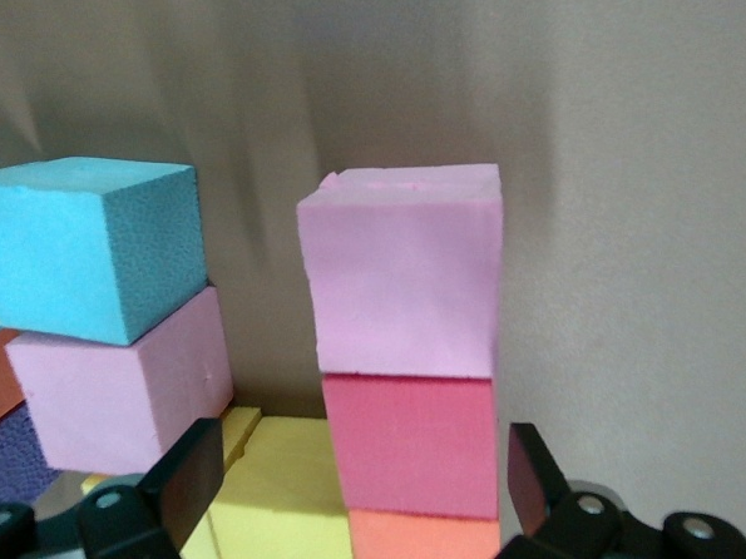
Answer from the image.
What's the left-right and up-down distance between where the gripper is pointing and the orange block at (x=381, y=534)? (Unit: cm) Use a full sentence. For a straight-on approach to the orange block at (x=381, y=534), shift the end effector 0.4 cm to the right and 4.6 cm down.
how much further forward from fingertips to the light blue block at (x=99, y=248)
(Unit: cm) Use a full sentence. In the gripper's forward direction, the gap from the tips to the light blue block at (x=99, y=248) measures 1.0 cm.
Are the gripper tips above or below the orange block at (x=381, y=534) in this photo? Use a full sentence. In the photo, the gripper tips are above the orange block at (x=381, y=534).
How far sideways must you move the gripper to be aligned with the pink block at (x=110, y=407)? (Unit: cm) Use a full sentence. Seen from the wrist camera, the pink block at (x=110, y=407) is offset from the fingertips by 10.6 cm to the left.
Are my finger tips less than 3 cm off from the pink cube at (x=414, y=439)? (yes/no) Yes.
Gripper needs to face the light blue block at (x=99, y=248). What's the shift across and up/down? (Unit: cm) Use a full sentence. Aligning the claw with the light blue block at (x=99, y=248) in the tool frame takes 9.4 cm to the left and 6.7 cm up.
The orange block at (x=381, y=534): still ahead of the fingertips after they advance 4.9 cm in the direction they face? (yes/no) No.
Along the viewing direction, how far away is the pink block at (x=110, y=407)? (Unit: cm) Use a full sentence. The distance from the camera to the pink block at (x=110, y=407) comes out to 19.6 cm.
